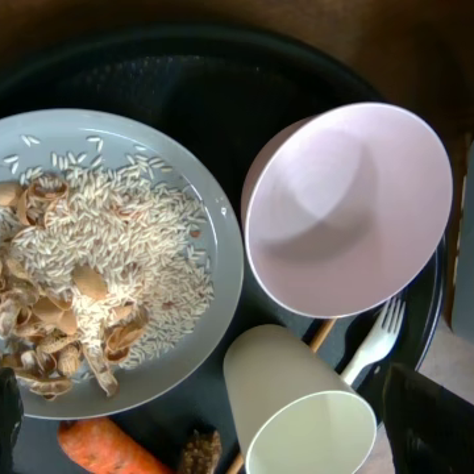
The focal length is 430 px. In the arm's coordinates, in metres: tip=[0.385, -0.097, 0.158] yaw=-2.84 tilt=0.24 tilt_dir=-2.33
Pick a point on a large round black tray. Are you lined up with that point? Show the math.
Large round black tray: at (217, 83)
Going straight down, the gripper lands at: (145, 207)
Error right in the image ~ 0.042 m
Error up in the image ~ 0.064 m
Image right, in the arm's axes = (cos(yaw), sin(yaw)) = (cos(-2.84), sin(-2.84)) = (-0.955, -0.297)
Image up, in the arm's axes = (-sin(yaw), cos(yaw)) = (0.297, -0.955)
Move = error right * image right + error up * image up = 0.042 * (-0.955, -0.297) + 0.064 * (0.297, -0.955) = (-0.021, -0.074) m
Target = tip + move = (0.385, -0.097) + (-0.021, -0.074) = (0.364, -0.171) m
Distance to move = sqrt((-0.021)**2 + (-0.074)**2) = 0.077 m
Lined up (within 0.02 m)? 0.077 >= 0.02, so no
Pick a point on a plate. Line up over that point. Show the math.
Plate: at (59, 129)
Going straight down, the gripper lands at: (145, 207)
Error right in the image ~ -0.041 m
Error up in the image ~ 0.042 m
Image right, in the arm's axes = (cos(yaw), sin(yaw)) = (cos(-2.84), sin(-2.84)) = (-0.955, -0.297)
Image up, in the arm's axes = (-sin(yaw), cos(yaw)) = (0.297, -0.955)
Move = error right * image right + error up * image up = -0.041 * (-0.955, -0.297) + 0.042 * (0.297, -0.955) = (0.052, -0.028) m
Target = tip + move = (0.385, -0.097) + (0.052, -0.028) = (0.437, -0.125) m
Distance to move = sqrt(0.052**2 + (-0.028)**2) = 0.059 m
Lined up to begin with (within 0.02 m)? 0.059 >= 0.02, so no
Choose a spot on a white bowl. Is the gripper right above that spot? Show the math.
White bowl: at (349, 190)
Going straight down, the gripper lands at: (145, 207)
Error right in the image ~ 0.128 m
Error up in the image ~ 0.002 m
Image right, in the arm's axes = (cos(yaw), sin(yaw)) = (cos(-2.84), sin(-2.84)) = (-0.955, -0.297)
Image up, in the arm's axes = (-sin(yaw), cos(yaw)) = (0.297, -0.955)
Move = error right * image right + error up * image up = 0.128 * (-0.955, -0.297) + 0.002 * (0.297, -0.955) = (-0.122, -0.040) m
Target = tip + move = (0.385, -0.097) + (-0.122, -0.040) = (0.263, -0.137) m
Distance to move = sqrt((-0.122)**2 + (-0.040)**2) = 0.128 m
Lined up (within 0.02 m)? 0.128 >= 0.02, so no
